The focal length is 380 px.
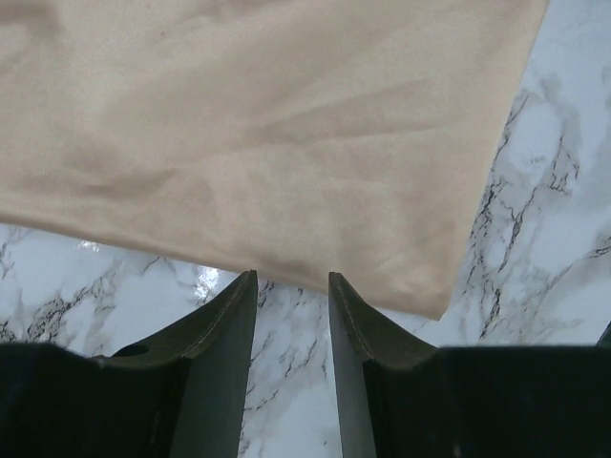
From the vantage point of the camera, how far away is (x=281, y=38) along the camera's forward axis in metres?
0.17

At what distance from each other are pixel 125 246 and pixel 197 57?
0.334ft

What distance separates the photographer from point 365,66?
175mm

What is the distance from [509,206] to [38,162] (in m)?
0.24

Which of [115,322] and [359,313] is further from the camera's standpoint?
[115,322]

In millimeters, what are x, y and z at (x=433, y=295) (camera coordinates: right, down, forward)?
(68, 33, 201)

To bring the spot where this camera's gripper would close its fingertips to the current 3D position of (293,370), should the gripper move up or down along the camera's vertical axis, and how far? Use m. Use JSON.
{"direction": "down", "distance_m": 0.061}

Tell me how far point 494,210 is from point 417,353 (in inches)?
5.93

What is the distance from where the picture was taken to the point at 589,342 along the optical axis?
21.6 cm

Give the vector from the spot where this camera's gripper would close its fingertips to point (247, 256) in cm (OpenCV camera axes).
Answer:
(-2.6, -0.7, 4.9)

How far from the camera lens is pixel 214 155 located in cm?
18.4

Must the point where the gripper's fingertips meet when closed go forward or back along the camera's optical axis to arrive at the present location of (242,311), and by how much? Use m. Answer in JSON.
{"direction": "back", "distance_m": 0.040}

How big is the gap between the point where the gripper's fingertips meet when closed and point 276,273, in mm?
53

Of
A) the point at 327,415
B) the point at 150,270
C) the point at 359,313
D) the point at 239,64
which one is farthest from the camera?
the point at 327,415

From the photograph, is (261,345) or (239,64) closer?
(239,64)

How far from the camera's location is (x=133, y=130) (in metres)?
0.18

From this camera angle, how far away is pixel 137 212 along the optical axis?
191mm

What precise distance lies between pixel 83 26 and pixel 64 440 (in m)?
0.19

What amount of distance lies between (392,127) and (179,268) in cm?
13.2

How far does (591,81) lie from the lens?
0.594 feet

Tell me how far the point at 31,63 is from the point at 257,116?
0.11m

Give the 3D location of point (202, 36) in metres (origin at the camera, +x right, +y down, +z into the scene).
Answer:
(-0.049, -0.091, 0.172)

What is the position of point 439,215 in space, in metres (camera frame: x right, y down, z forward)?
(0.069, -0.010, 0.195)

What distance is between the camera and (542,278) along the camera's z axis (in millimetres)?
206

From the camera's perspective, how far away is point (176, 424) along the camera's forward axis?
0.06m

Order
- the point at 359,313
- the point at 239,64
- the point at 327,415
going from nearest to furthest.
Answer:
the point at 359,313, the point at 239,64, the point at 327,415

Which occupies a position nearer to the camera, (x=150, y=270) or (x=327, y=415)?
(x=150, y=270)
